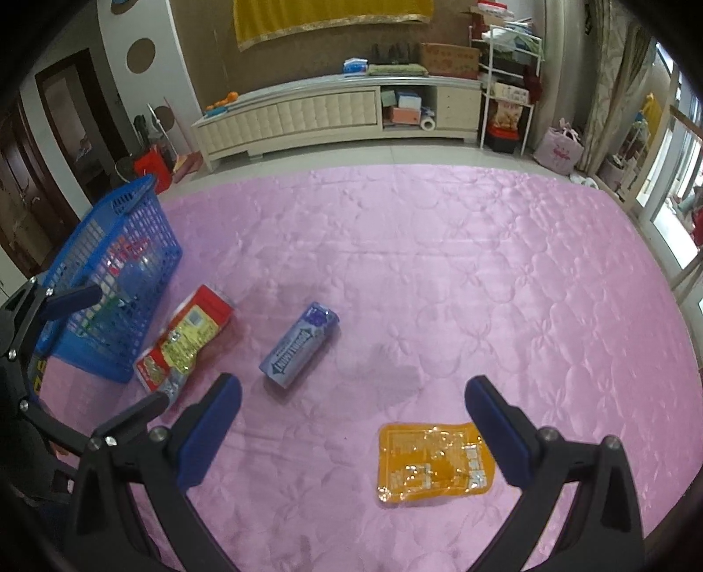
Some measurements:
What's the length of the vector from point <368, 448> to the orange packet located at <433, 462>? 4.8 centimeters
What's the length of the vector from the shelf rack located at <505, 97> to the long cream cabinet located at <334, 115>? 93.0 centimeters
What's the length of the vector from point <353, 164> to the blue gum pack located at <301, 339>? 120.3 centimeters
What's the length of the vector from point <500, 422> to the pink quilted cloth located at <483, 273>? 20.8 centimeters
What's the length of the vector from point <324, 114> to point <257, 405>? 144.2 centimeters
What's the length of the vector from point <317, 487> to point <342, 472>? 2.2 centimeters
